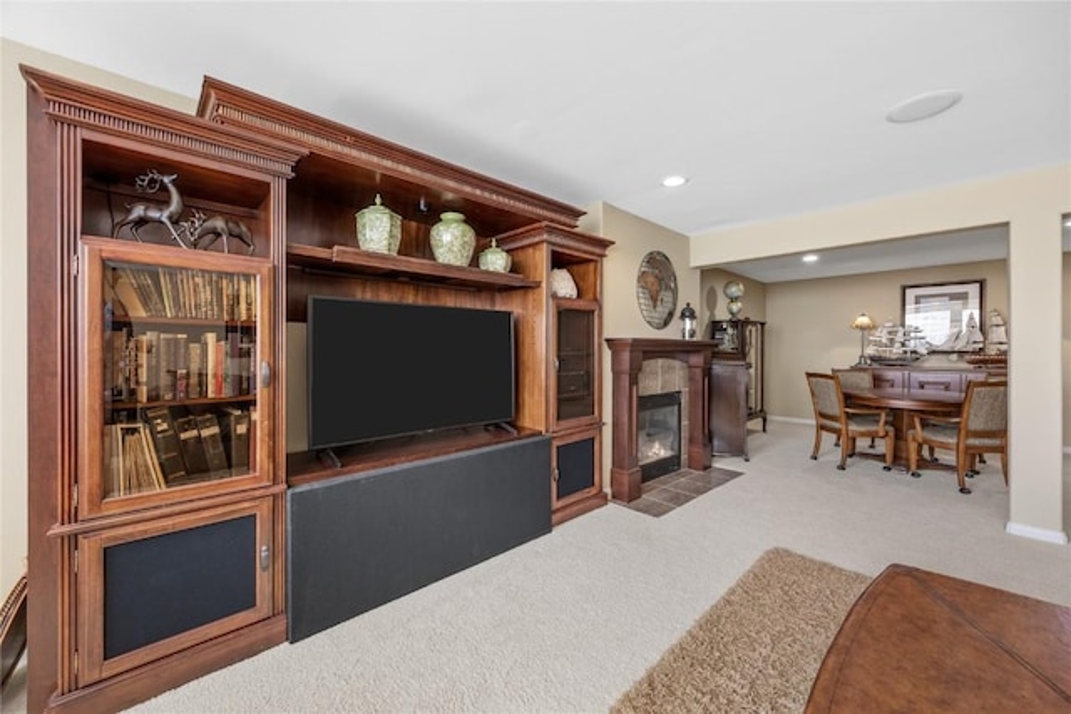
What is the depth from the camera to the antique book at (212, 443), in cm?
169.8
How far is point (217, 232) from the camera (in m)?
1.791
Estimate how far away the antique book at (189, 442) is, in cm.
166.3
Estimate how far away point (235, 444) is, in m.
1.724
